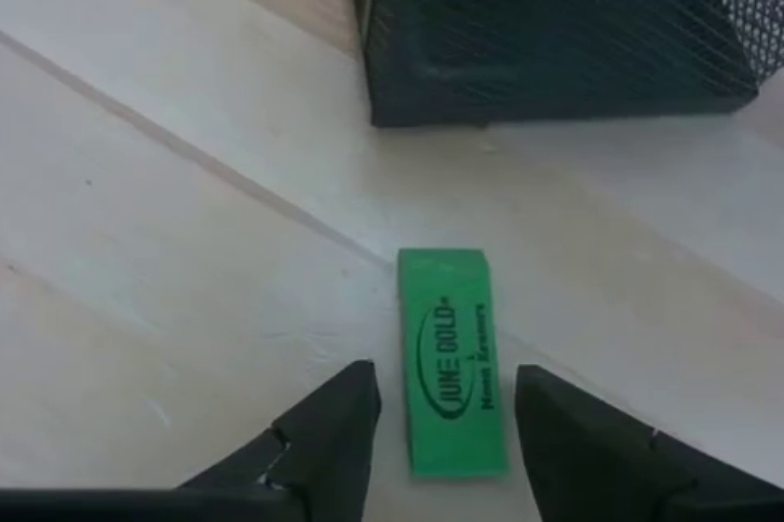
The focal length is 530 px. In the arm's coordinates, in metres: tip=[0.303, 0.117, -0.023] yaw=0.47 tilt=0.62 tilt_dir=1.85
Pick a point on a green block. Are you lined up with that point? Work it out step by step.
Green block: pixel (443, 274)
Where the gripper would land if lowered vertically: (446, 381)
Gap right in the picture ~ -0.001 m
Gap up in the picture ~ 0.022 m
Picture right, in the arm's axes = (cos(yaw), sin(yaw)) = (cos(0.47), sin(0.47)) = (0.892, 0.453)
Picture up, in the arm's axes = (-sin(yaw), cos(yaw)) = (-0.453, 0.892)
Move = gap right * picture right + gap up * picture up = -0.001 * (0.892, 0.453) + 0.022 * (-0.453, 0.892) = (-0.011, 0.019) m
Target = tip + move = (0.303, 0.117) + (-0.011, 0.019) = (0.292, 0.136) m
Distance to move = sqrt((-0.011)**2 + 0.019**2) = 0.022 m
Lined up (within 0.02 m)? 0.022 >= 0.02, so no
